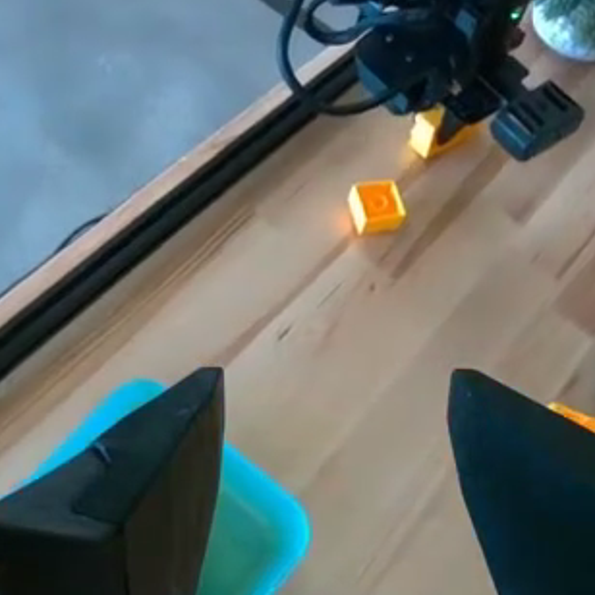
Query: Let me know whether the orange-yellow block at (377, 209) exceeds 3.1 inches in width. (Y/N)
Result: N
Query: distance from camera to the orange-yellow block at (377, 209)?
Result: 18.3 inches
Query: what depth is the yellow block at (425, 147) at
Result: 20.1 inches
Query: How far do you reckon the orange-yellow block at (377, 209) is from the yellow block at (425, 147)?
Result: 3.4 inches
